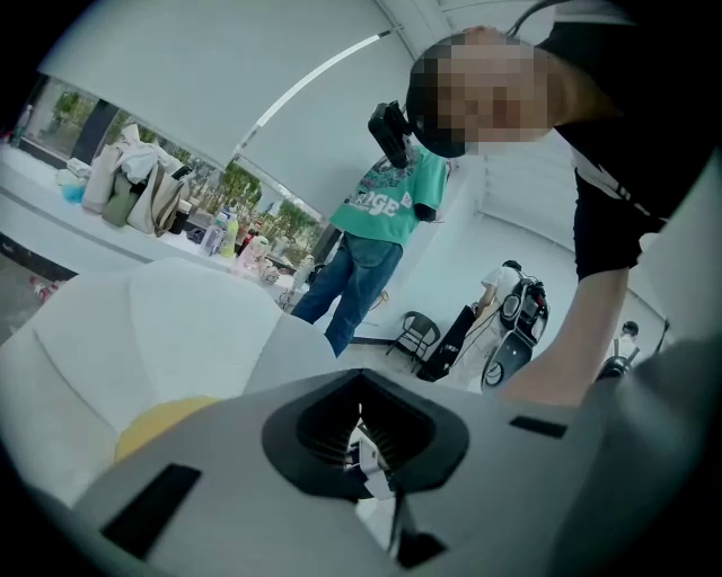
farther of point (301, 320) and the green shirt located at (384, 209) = the green shirt located at (384, 209)
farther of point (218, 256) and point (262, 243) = point (262, 243)
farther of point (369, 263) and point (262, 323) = point (369, 263)
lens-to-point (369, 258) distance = 79.5 centimetres
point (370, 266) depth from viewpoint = 79.3 centimetres
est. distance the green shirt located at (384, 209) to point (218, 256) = 88.4 centimetres
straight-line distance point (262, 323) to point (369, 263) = 52.0 centimetres
